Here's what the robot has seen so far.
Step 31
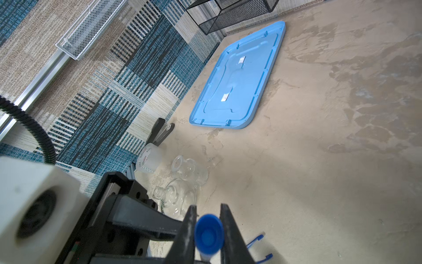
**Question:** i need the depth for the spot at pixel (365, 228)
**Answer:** 16.1 cm.

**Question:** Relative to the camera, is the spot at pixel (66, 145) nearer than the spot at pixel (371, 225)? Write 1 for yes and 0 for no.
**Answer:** 0

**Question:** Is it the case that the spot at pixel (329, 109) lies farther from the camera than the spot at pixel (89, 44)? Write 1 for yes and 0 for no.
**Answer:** 0

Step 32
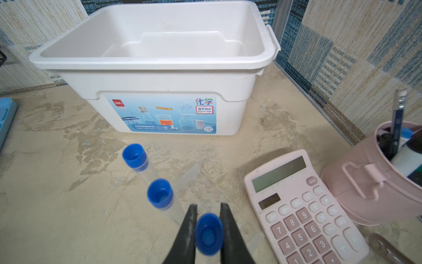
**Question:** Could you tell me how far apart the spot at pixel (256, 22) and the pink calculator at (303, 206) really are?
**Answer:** 27.0 cm.

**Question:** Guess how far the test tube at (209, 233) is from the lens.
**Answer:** 7.6 cm.

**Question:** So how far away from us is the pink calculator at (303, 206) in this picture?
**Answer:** 21.6 cm.

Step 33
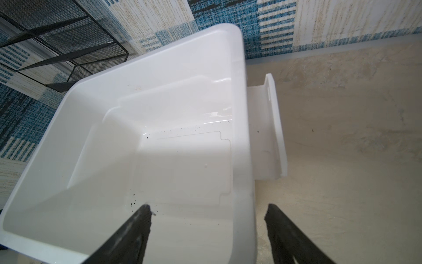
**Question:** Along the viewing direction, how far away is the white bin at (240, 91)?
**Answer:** 12.9 cm.

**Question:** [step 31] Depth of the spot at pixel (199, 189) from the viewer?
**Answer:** 34.2 cm.

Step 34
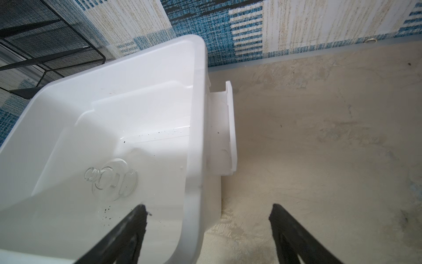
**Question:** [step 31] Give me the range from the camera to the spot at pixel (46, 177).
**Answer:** 7.0 cm.

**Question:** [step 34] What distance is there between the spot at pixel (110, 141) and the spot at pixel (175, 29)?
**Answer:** 31.3 cm.

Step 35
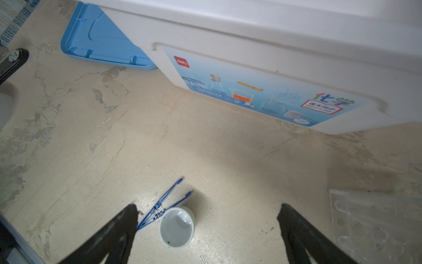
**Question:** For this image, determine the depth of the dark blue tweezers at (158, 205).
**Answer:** 22.3 cm.

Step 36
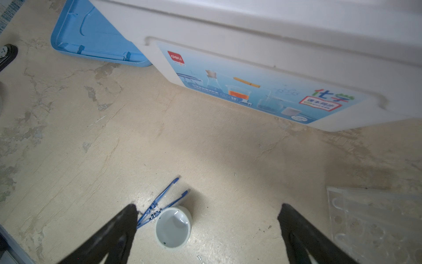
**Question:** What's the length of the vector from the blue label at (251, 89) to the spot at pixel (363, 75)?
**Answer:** 8.6 cm.

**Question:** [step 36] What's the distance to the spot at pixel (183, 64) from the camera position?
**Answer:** 16.3 cm.

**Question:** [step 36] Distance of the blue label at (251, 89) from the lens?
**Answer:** 15.9 cm.

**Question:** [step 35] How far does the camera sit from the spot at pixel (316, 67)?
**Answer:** 9.5 cm.

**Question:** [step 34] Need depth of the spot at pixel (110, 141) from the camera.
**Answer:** 38.3 cm.

